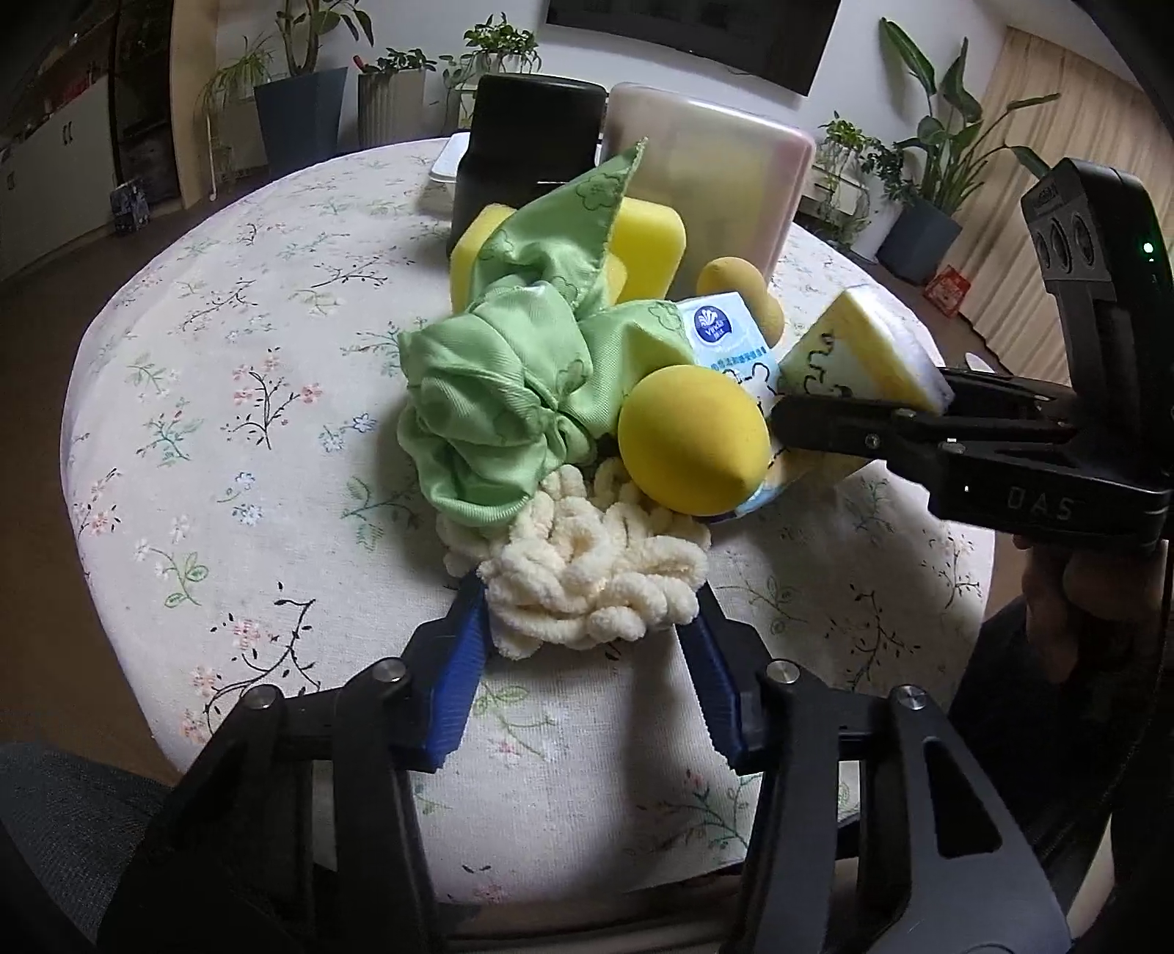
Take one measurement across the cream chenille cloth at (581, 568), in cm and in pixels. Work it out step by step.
Physical size: about 5.3 cm
Endpoints: (494, 619), (679, 513)
Apparent size = sqrt((679 - 494)^2 + (619 - 513)^2) = 213 px
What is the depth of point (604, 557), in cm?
10.2
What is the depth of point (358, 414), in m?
0.162
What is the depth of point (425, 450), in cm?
11.2
